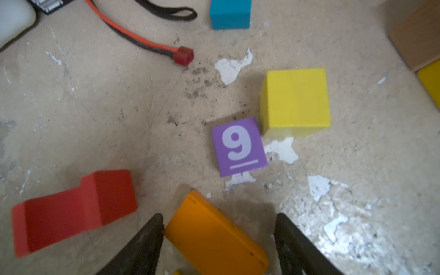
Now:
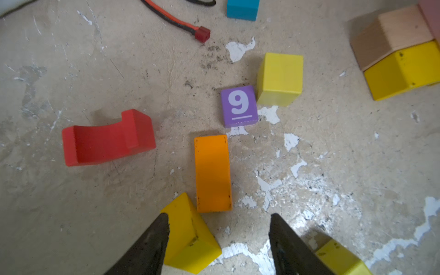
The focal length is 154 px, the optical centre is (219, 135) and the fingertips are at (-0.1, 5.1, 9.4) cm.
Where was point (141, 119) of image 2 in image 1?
[108, 181]
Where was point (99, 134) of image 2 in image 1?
[57, 205]
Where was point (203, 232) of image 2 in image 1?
out of view
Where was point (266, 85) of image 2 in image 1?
[273, 120]
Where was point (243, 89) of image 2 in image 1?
[241, 123]
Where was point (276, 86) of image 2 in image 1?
[288, 120]
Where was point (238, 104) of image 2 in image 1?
[237, 145]
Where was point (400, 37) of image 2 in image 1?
out of view
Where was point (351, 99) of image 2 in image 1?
[402, 115]
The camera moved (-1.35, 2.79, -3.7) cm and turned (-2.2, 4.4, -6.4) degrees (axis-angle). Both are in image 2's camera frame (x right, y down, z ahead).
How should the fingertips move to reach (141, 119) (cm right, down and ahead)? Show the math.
Match in image 1: (108, 181)
Lens distortion: small
Corrected for the turn = (108, 181) rotated by (2.2, -4.4, 6.4) degrees = (86, 163)
Shift in x = 86 − 141 = -55 px
Pixels from centre = 86 − 219 = -133 px
Depth = (focal length × move right − pixels from centre × move ahead) ÷ shift = (154 × (-1.35) − (-133) × (-3.7)) ÷ (-55) = (-207.9 − 492.1) ÷ (-55) = -700 ÷ (-55) = 12.7 cm
Right of the camera ≈ -6.3 cm
Down from the camera ≈ -1.2 cm
Offset = (right, down, depth) − fingertips = (-6.3, -1.2, 12.7) − (-0.1, 5.1, 9.4) = (-6.2, -6.3, 3.3) cm
If I closed now, would that point be between the fingertips? no
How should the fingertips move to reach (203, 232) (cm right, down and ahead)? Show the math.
Match in image 1: out of view, so can't triangulate
Depth by eye ≈ 12.0 cm
Right of the camera ≈ -1.2 cm
Down from the camera ≈ 7.1 cm
Offset = (right, down, depth) − fingertips = (-1.2, 7.1, 12.0) − (-0.1, 5.1, 9.4) = (-1.1, 2.0, 2.6) cm
If I closed now, would that point be between the fingertips? no
